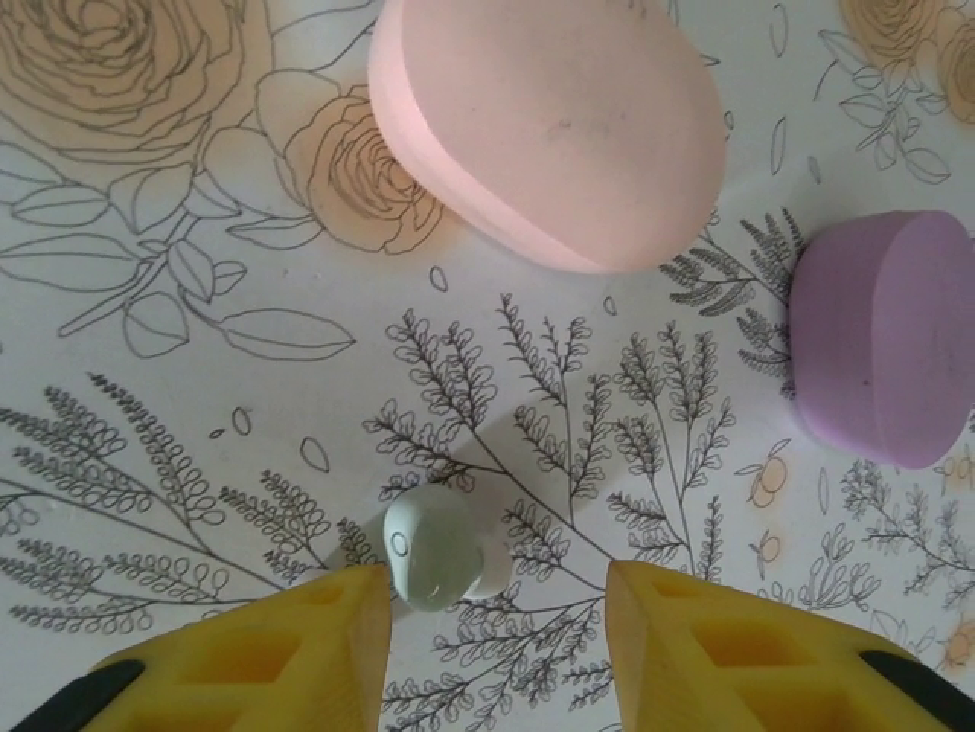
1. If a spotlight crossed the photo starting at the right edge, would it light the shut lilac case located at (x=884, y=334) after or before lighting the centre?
before
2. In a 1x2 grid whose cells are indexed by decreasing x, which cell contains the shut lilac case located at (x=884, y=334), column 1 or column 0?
column 0
